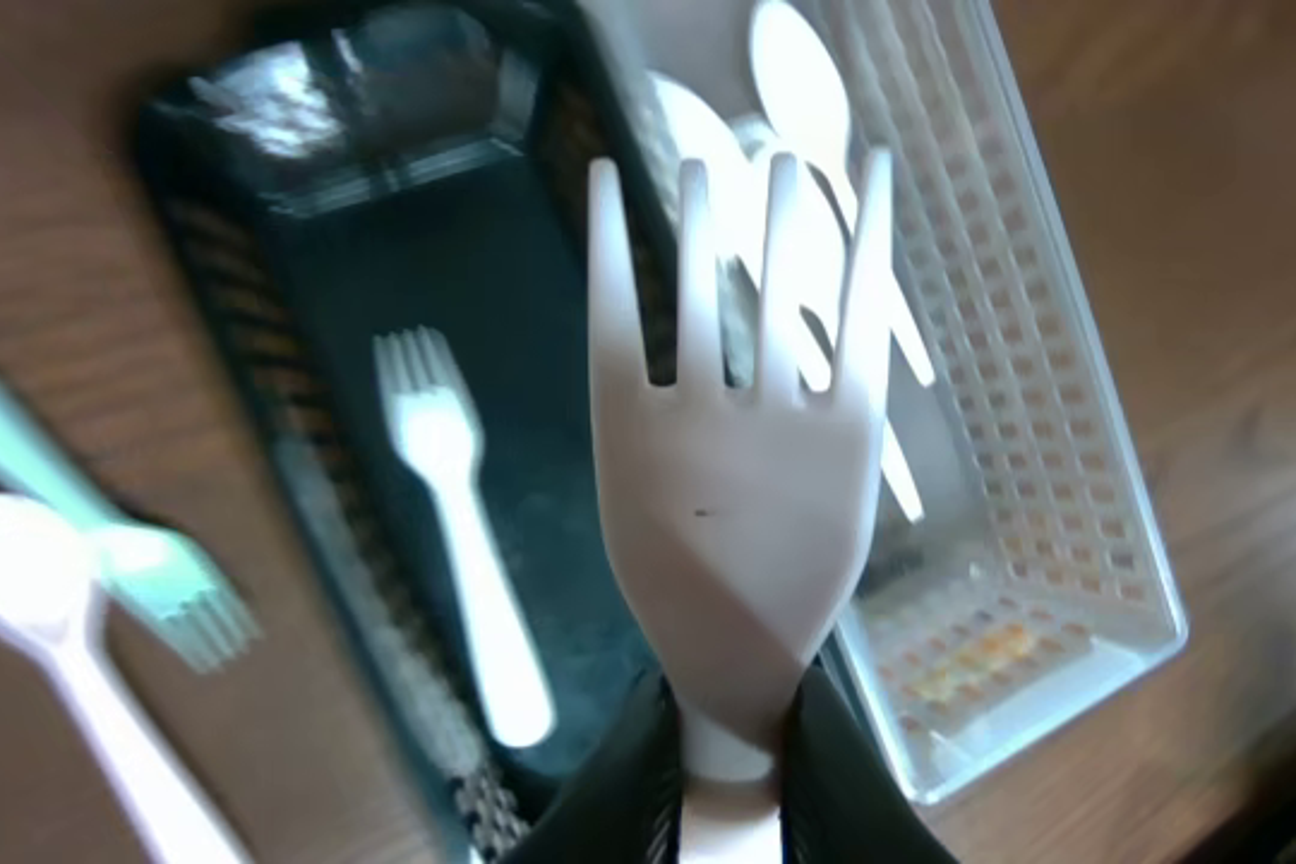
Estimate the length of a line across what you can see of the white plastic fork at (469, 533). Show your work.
True size ≈ 16.1 cm
Opposite edges: (403, 335), (539, 742)
Size in pixels = √((539 − 403)² + (742 − 335)²) = 429 px
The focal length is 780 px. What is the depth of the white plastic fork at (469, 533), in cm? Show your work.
Depth = focal length × true size ÷ size in pixels = 780 × 16.1 ÷ 429 = 29.3 cm
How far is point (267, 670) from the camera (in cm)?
27.4
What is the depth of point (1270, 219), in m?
0.42
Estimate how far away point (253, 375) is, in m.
0.21
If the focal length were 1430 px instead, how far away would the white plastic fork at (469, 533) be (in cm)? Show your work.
Depth = focal length × true size ÷ size in pixels = 1430 × 16.1 ÷ 429 = 53.7 cm
